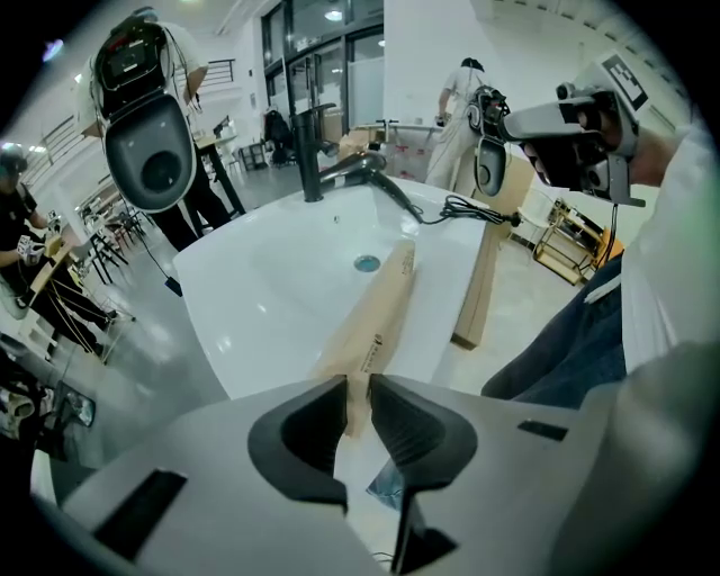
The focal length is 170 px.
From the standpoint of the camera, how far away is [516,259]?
4.820ft

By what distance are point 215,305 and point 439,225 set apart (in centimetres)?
43.6

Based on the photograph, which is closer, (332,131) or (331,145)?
(331,145)

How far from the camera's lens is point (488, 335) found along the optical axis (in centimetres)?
93.5

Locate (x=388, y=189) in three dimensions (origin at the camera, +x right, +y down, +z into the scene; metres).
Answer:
(0.078, -0.260, 0.406)

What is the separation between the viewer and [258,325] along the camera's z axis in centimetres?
16.4

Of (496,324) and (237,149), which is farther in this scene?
(237,149)

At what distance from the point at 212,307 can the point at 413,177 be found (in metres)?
2.194

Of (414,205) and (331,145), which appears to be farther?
(414,205)

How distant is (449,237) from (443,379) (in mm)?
824

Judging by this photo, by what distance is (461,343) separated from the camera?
2.840 feet

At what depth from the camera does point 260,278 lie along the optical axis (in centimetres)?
21.8

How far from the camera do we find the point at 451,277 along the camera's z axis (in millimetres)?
193

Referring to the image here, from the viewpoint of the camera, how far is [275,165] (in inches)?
133.70

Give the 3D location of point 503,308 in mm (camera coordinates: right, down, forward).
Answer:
(1104, 153, 1071)

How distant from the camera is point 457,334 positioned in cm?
84.3

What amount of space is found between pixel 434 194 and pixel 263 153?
16.335 ft
